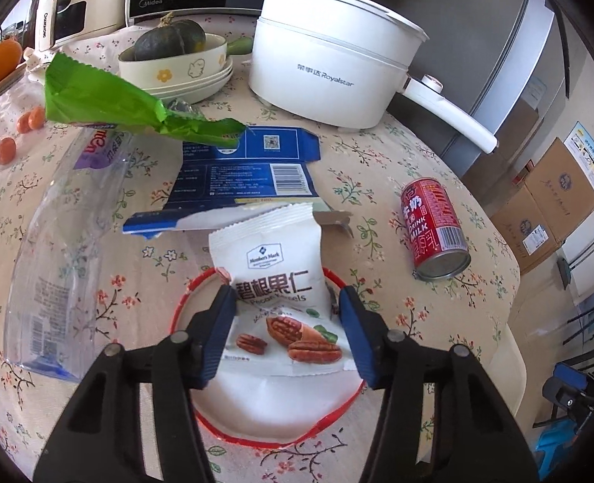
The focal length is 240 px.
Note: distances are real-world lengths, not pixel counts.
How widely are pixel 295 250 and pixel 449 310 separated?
0.537 feet

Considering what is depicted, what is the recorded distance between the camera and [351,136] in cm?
28.7

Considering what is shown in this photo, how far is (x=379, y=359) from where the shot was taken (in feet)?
0.229

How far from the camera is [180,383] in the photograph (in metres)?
0.053

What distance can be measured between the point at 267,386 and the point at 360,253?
0.119 m

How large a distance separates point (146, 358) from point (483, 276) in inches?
12.19

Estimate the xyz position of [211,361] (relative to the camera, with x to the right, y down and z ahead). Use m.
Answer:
(-0.030, 0.044, 0.074)

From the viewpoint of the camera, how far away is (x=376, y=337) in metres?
0.078

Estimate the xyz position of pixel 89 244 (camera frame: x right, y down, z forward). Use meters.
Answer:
(-0.154, 0.004, 0.126)

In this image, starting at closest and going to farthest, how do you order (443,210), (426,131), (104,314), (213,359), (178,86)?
(213,359) → (104,314) → (443,210) → (178,86) → (426,131)

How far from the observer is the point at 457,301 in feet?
0.597

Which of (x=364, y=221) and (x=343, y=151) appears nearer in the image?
(x=364, y=221)

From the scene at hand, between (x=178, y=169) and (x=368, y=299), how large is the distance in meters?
0.190

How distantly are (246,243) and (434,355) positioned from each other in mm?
97

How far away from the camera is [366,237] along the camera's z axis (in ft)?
0.636

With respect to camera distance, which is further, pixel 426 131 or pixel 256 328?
pixel 426 131

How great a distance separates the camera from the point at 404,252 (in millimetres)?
197

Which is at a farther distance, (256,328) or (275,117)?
(275,117)

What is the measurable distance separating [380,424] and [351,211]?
179mm

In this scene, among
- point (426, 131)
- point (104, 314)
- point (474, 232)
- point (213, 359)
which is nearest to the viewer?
point (213, 359)

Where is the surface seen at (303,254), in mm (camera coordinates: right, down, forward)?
(3, 6, 109)

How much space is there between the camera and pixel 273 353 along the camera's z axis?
10.5cm

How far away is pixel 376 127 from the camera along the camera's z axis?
32.7 cm
